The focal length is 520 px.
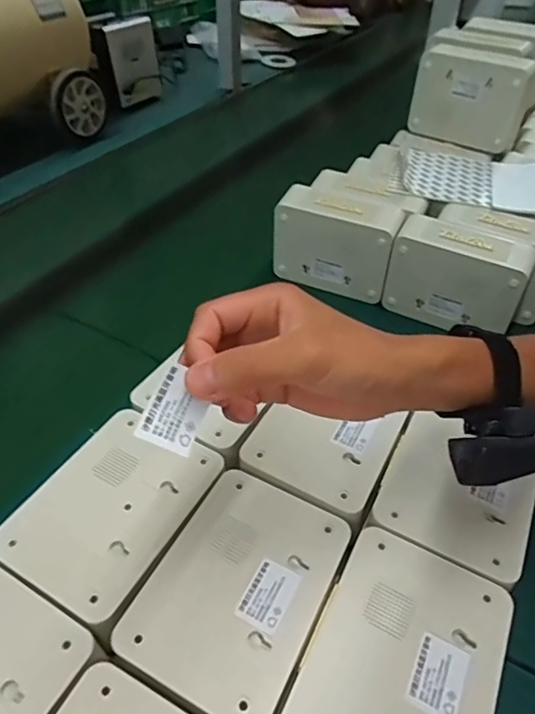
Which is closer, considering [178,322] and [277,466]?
[277,466]

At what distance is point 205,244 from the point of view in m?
1.30

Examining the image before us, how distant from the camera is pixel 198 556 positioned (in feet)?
1.13

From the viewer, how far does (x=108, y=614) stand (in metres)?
0.32

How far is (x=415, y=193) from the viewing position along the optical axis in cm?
58.9

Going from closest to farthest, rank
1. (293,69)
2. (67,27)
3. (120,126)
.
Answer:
(67,27) < (120,126) < (293,69)

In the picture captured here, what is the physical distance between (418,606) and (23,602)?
0.24 metres

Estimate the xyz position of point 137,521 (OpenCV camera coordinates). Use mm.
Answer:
(-89, 113, 360)

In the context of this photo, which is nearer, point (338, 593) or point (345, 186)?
point (338, 593)

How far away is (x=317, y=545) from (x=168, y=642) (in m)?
0.11

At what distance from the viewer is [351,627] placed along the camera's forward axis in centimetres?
31.3

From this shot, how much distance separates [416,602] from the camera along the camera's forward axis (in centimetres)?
32.6

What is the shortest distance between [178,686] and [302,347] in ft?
0.66

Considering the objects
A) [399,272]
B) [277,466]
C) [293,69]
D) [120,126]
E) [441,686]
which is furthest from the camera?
[293,69]

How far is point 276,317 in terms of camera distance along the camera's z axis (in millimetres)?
281

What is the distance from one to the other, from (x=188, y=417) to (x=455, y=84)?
60.8 cm

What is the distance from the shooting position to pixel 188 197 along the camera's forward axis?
1258mm

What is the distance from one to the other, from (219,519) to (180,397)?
5.47 inches

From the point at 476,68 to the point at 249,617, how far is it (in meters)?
0.65

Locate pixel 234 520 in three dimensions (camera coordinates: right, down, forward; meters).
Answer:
(-0.023, 0.113, 0.363)

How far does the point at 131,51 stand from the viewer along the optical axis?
975 mm

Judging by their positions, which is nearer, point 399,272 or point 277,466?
point 277,466

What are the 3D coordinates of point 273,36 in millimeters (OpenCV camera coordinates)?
(16, -805, 1290)
